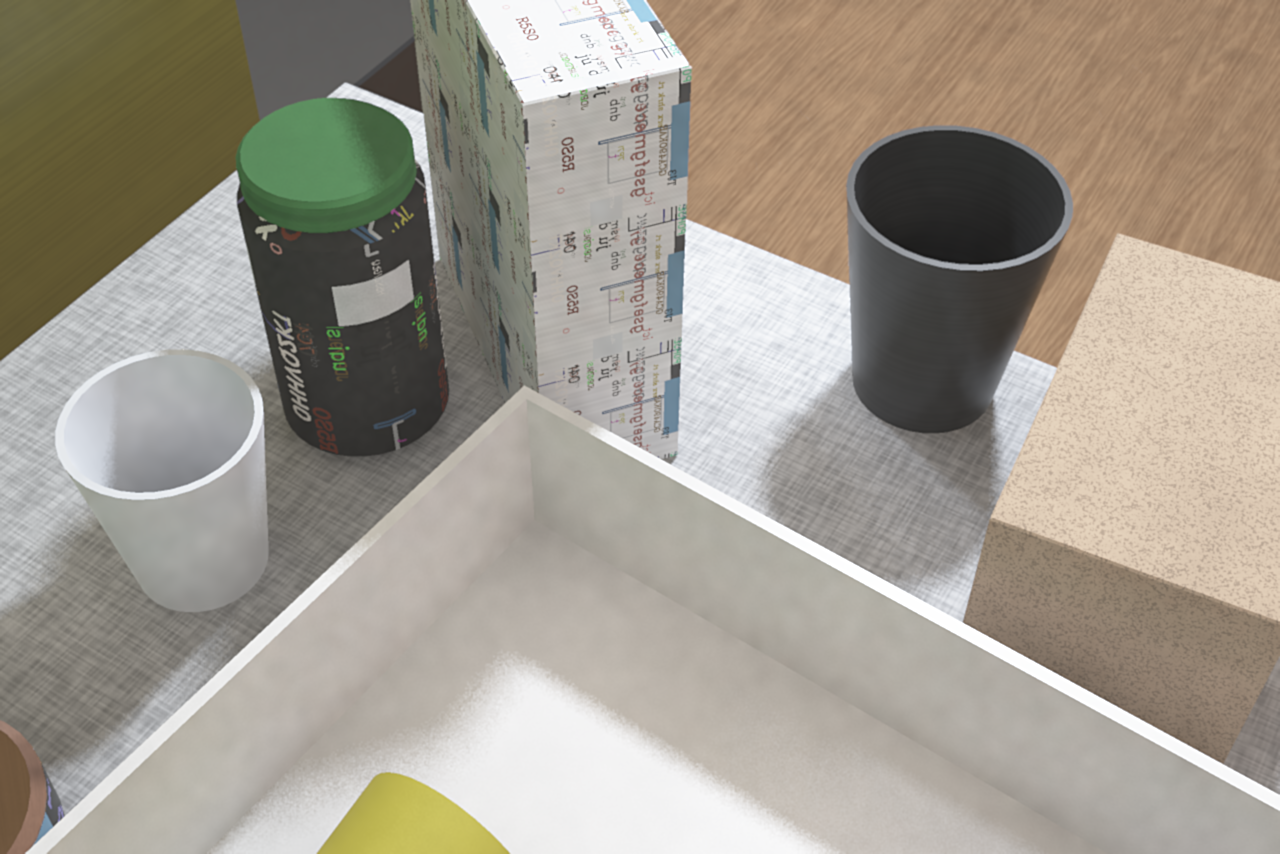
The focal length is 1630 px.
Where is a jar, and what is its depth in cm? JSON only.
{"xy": [344, 274], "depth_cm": 60.7}
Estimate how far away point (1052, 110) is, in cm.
237.5
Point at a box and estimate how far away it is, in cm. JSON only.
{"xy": [564, 198], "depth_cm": 56.6}
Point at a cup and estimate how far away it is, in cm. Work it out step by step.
Position in the image: (168, 447)
Endpoints: (118, 362), (258, 579)
Size in the image = sqrt((258 - 118)**2 + (579 - 362)**2) = 258 px
True size ~ 10.0 cm
Distance from the camera = focal length * true size / size in the image = 1630 * 10.0 / 258 = 63.2 cm
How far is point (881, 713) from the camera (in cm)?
59.7
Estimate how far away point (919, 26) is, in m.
2.52
